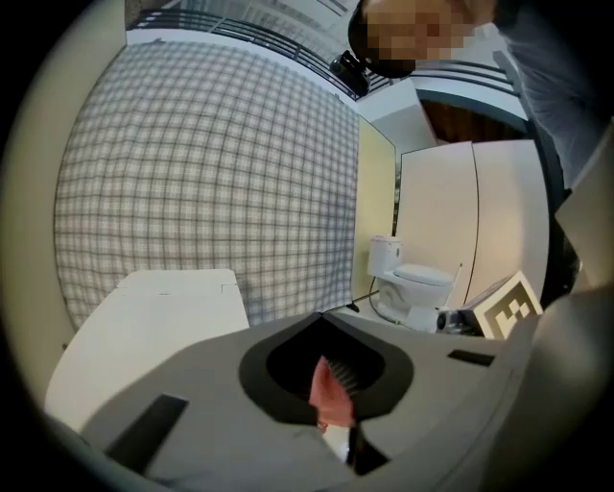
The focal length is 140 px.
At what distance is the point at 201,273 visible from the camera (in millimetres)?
436

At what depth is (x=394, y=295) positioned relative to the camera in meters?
1.046

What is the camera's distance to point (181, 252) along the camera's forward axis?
0.476m

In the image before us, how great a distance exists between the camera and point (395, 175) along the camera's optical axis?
1435mm

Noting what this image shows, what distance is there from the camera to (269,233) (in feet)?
2.322

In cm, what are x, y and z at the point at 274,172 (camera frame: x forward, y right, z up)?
(68.4, -20.3, 35.8)

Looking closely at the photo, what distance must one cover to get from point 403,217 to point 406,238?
0.242 meters

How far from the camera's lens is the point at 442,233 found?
1.117 m

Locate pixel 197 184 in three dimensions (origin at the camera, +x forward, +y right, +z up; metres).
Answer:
(0.485, -0.490, 0.241)

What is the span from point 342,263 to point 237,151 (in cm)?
95.8

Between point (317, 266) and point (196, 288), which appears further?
point (317, 266)

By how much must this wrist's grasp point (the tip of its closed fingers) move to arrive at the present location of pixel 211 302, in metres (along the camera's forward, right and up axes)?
(0.188, -0.261, -0.094)

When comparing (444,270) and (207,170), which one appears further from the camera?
(444,270)

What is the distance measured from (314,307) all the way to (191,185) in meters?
0.970

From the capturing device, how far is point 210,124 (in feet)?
1.513

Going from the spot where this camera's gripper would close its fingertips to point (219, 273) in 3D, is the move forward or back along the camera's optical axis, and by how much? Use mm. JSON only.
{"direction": "forward", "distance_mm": 353}

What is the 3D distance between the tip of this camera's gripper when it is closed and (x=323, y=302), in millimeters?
956

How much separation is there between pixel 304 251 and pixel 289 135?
2.215 ft

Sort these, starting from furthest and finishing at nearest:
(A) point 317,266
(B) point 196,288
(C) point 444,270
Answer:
(C) point 444,270 > (A) point 317,266 > (B) point 196,288

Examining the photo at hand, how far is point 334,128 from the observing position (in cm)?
87.3

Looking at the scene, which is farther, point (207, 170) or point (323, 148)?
point (323, 148)

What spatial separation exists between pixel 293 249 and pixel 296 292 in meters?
0.268

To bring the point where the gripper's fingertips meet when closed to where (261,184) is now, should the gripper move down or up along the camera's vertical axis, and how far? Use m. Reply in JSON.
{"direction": "up", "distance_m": 0.333}

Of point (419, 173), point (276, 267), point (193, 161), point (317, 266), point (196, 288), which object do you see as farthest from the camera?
point (419, 173)

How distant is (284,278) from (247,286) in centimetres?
20.3

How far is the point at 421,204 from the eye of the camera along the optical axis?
51.34 inches

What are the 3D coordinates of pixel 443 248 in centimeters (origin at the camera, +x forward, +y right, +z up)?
(109.8, 121.3, -5.5)
